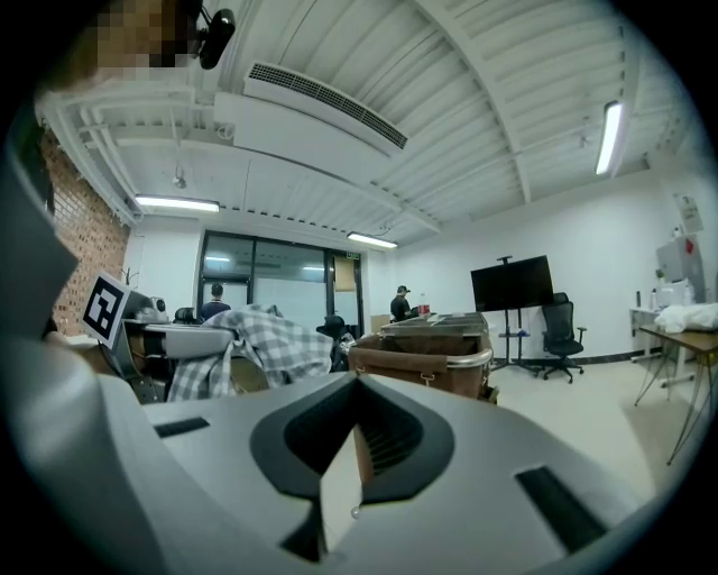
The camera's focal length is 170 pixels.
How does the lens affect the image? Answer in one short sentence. The wide fisheye lens curves straight lines and leaves dark corners.
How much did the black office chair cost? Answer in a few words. Can't tell from the photo.
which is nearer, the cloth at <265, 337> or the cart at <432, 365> the cloth
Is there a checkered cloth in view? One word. Yes
